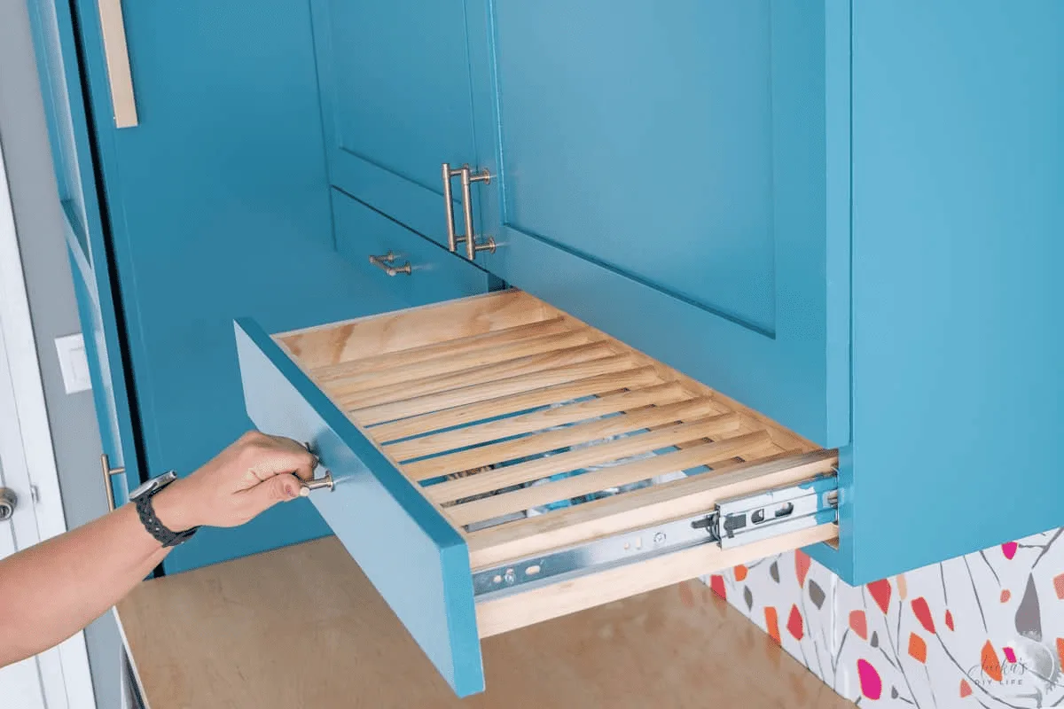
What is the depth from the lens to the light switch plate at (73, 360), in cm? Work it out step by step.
Opposite edges: (67, 335), (79, 392)
Real size across the line of sight ~ 11.1 cm
Apparent size = sqrt((79 - 67)**2 + (392 - 335)**2) = 58 px
Focal length ~ 1160 px
Distance = focal length * real size / apparent size = 1160 * 11.1 / 58 = 222.0 cm
